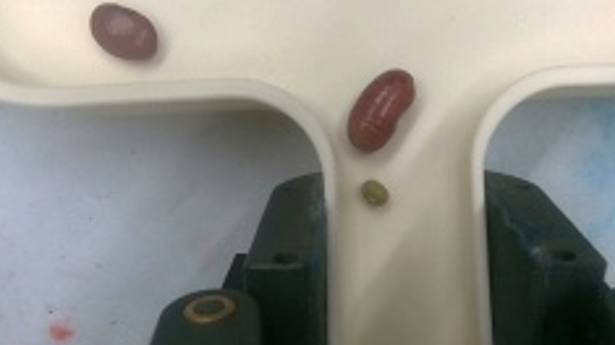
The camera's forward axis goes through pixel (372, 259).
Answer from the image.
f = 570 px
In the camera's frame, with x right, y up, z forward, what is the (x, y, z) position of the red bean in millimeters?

(1, 25, 96)

